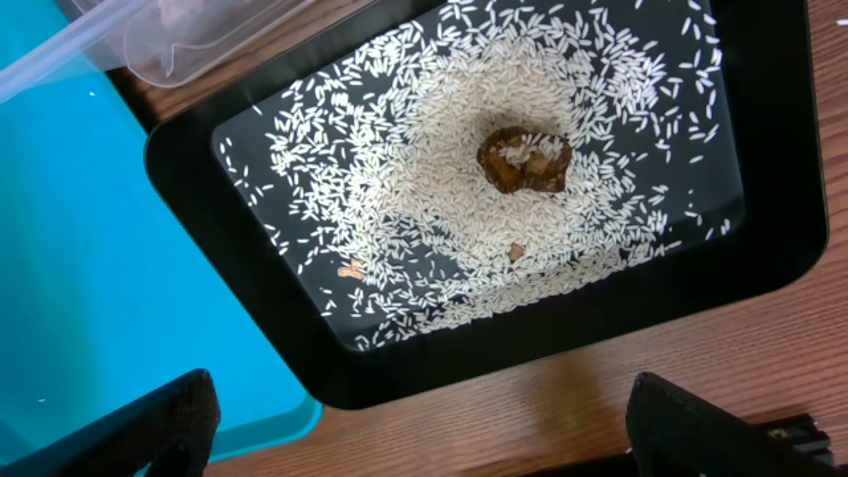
> Which side would I find the black tray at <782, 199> on relative to my fingers, left or right?
right
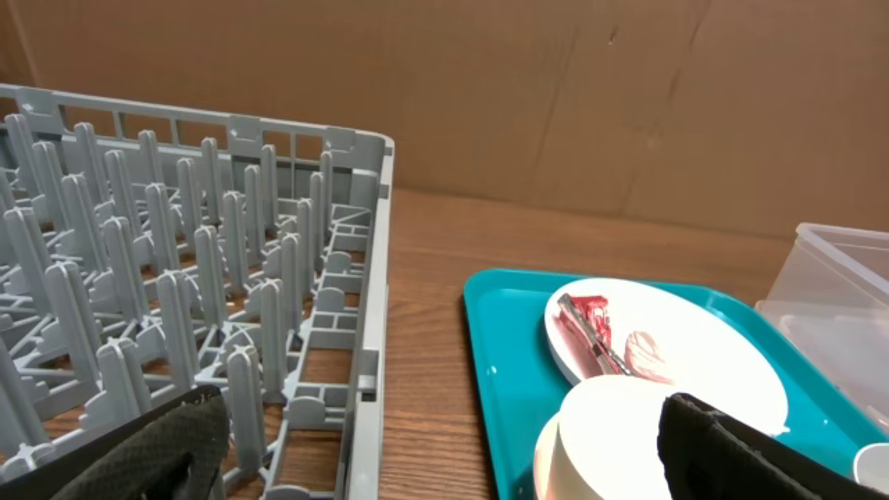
> Which side would I find the cup at <610, 438> on relative to my fingers, left or right?
right
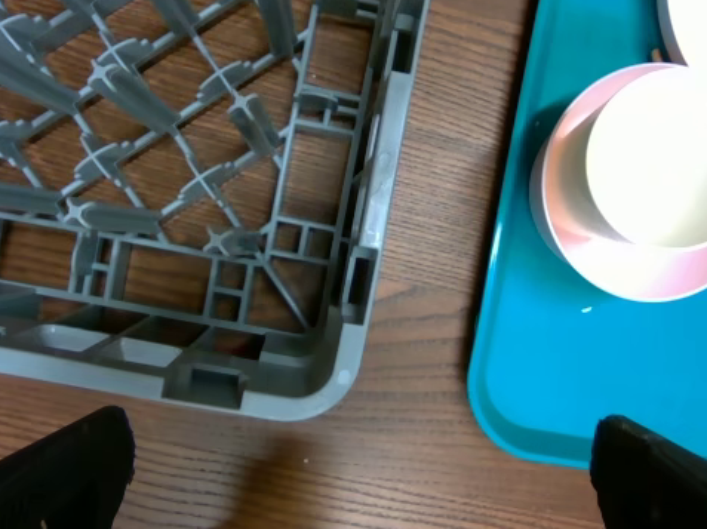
> Which side would I find the rack at <186, 218> on relative to my fingers, left or right?
left
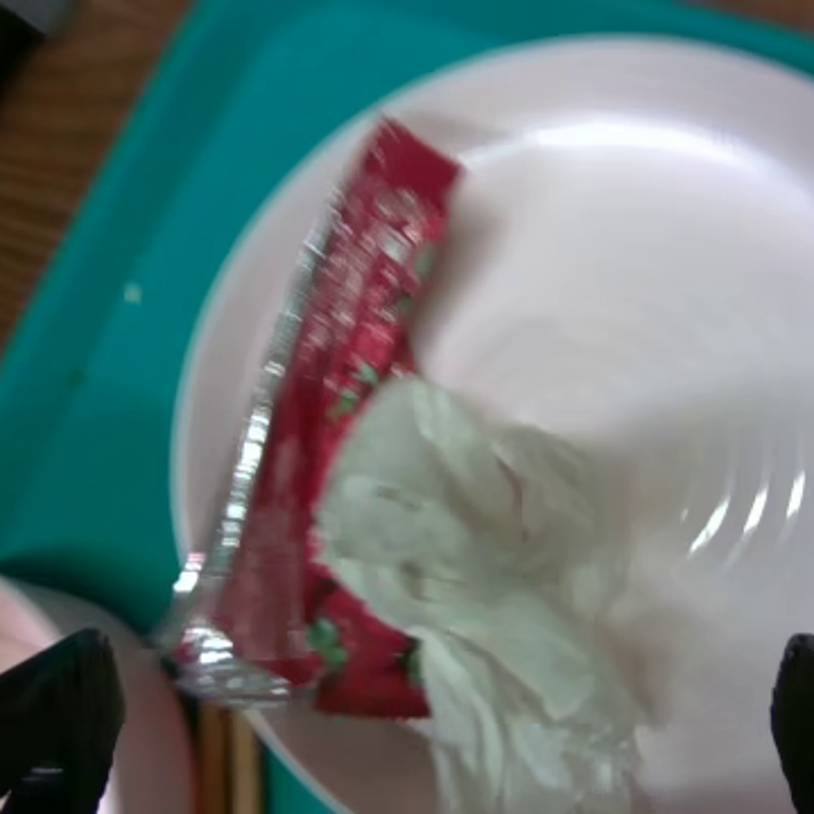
> Which side would I find the red wrapper at <349, 340> on relative to my fingers, left or right?
left
